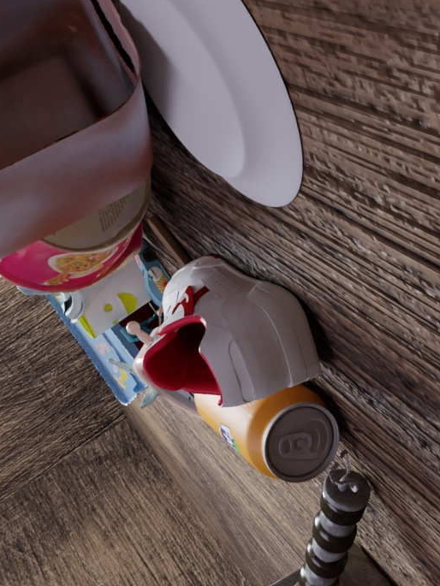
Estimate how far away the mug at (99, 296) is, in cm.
101.1
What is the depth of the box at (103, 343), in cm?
110.3
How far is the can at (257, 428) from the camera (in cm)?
68.3
